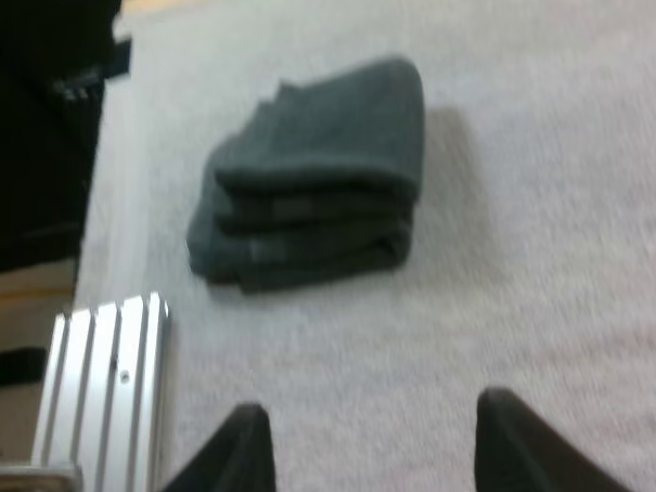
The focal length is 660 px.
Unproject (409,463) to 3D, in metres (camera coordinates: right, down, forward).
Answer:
(0.044, 0.117, 0.353)

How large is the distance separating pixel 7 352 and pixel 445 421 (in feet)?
4.406

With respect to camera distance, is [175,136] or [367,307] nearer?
[367,307]

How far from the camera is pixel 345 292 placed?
0.441 meters

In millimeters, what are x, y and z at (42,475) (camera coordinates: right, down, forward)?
(-170, 137, 397)

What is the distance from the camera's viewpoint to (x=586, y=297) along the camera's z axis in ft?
1.280

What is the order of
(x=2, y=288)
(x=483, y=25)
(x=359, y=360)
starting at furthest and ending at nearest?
(x=2, y=288)
(x=483, y=25)
(x=359, y=360)

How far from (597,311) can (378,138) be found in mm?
188

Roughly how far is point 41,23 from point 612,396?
3.158 ft

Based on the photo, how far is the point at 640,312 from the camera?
0.375m

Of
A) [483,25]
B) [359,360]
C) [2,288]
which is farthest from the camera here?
[2,288]

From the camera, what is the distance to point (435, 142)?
51.0cm

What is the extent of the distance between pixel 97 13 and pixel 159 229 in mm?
595

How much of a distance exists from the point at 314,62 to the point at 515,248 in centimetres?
28.7

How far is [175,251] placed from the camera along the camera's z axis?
1.676 ft

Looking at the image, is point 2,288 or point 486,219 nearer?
point 486,219

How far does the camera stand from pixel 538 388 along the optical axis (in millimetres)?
362

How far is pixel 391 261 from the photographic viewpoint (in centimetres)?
44.6

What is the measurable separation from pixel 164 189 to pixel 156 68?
0.176 meters

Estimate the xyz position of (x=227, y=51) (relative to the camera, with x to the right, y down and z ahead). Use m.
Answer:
(-0.099, -0.192, 0.661)

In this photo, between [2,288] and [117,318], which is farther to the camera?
[2,288]

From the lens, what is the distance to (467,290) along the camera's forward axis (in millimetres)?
415

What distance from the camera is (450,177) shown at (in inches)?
19.01
